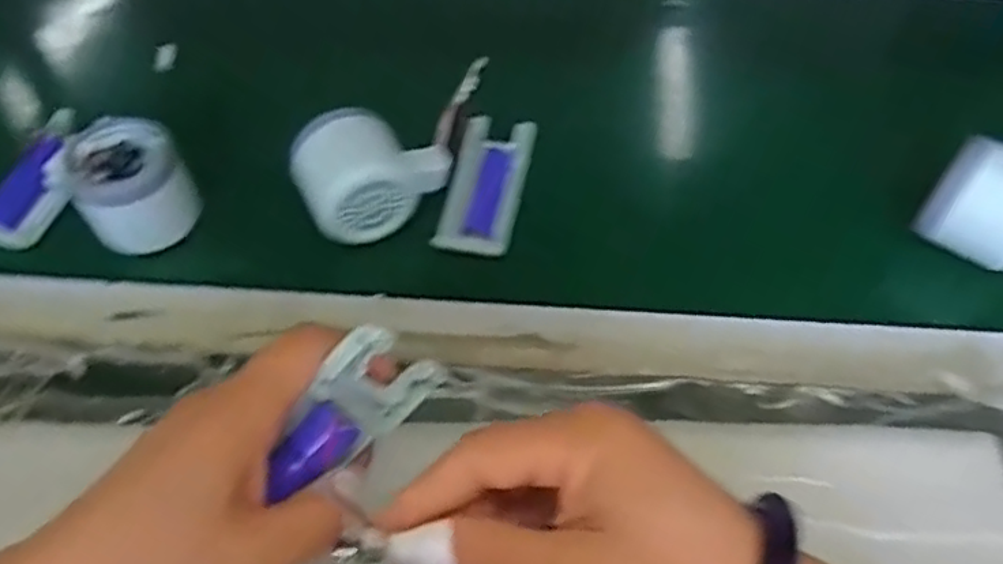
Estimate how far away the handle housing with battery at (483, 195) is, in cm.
46.2
